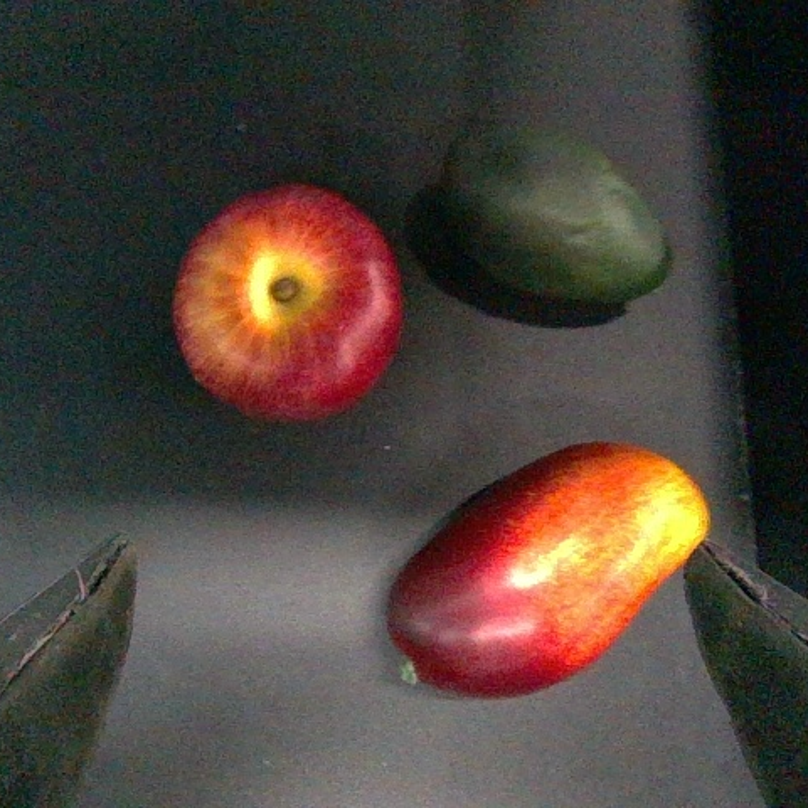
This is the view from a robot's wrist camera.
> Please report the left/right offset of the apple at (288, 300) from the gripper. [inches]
Left 1.1 in
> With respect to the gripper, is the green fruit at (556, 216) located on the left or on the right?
Right
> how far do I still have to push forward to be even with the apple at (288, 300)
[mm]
115 mm
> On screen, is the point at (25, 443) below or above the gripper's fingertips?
Above
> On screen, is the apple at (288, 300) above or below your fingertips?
Above
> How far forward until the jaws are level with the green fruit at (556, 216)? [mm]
164 mm
